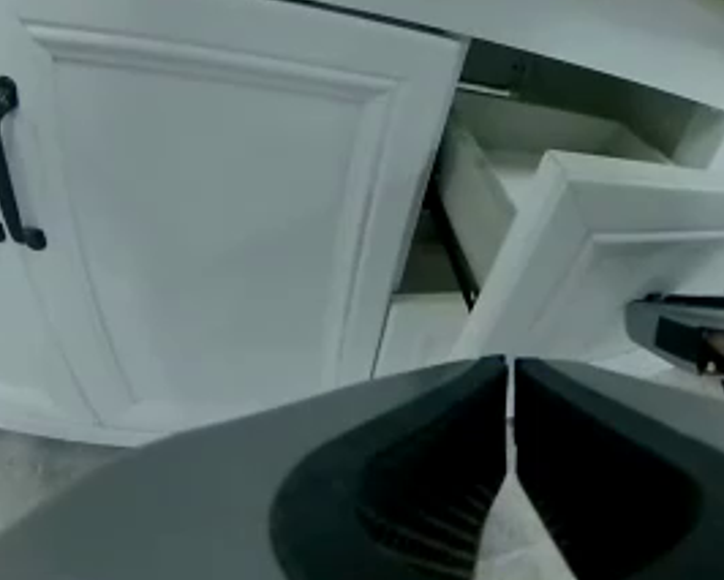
1. From this vantage point, how far off is the surface at x=145, y=276? A rough figure will do.
That's 327 millimetres.
2. From this vantage point, how far off is the open drawer at x=660, y=235? A rough figure will do.
That's 178 millimetres.
3. From this vantage point, how far off is the surface at x=711, y=328? A rough figure will do.
That's 161 millimetres.
4. From this vantage point, how far off is the surface at x=330, y=368? A rough figure will do.
That's 431 millimetres.
5. From this vantage point, how far off is the surface at x=213, y=279? A rough figure will do.
That's 333 millimetres.
6. From this vantage point, how far off is the surface at x=151, y=358? A rough figure will do.
That's 398 millimetres.
7. I need to know which is nearer the camera, the surface at x=719, y=235 or the surface at x=714, y=270.
The surface at x=719, y=235 sits closer.
8. Estimate the distance that separates the surface at x=330, y=368 and the open drawer at x=660, y=235. A rough figure will do.
Somewhere around 327 millimetres.
